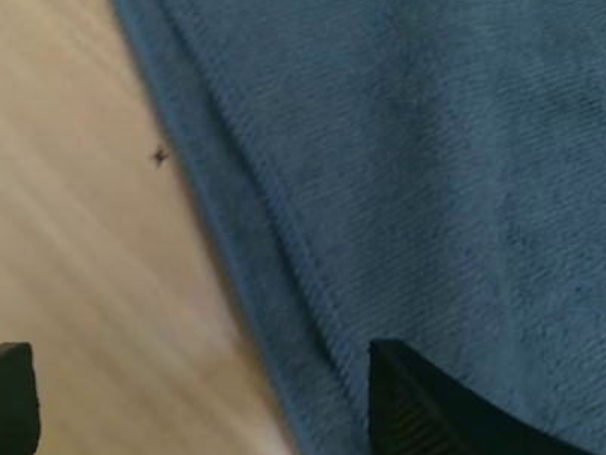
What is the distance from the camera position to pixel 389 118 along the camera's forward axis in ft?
0.551

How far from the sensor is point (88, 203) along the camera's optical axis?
137 mm

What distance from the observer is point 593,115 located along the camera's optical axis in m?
0.193

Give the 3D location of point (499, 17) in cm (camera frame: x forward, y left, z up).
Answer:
(18.7, -6.1, 6.6)

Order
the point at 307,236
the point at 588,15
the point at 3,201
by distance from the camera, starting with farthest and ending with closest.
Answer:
the point at 588,15
the point at 307,236
the point at 3,201

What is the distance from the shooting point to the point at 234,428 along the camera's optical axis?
14.0 cm

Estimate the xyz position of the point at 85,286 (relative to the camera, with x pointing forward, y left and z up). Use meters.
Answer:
(0.134, 0.050, -0.014)

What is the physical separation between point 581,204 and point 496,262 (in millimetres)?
37

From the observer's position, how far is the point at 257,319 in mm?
145

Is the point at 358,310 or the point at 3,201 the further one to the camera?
the point at 358,310

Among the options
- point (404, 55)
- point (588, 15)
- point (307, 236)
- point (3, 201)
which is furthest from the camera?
point (588, 15)

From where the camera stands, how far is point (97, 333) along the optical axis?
13.3cm

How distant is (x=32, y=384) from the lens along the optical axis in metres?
0.103

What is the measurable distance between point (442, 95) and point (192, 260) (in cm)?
8.8

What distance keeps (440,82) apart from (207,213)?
3.20 inches

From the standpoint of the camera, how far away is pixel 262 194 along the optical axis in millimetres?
152

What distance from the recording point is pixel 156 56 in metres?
0.149

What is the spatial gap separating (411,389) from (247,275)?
6.5cm

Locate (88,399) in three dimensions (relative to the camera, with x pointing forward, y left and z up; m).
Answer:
(0.130, 0.048, -0.039)

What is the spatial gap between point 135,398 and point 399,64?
0.116 meters

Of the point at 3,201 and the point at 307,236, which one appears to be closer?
the point at 3,201

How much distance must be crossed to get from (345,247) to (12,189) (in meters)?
0.083
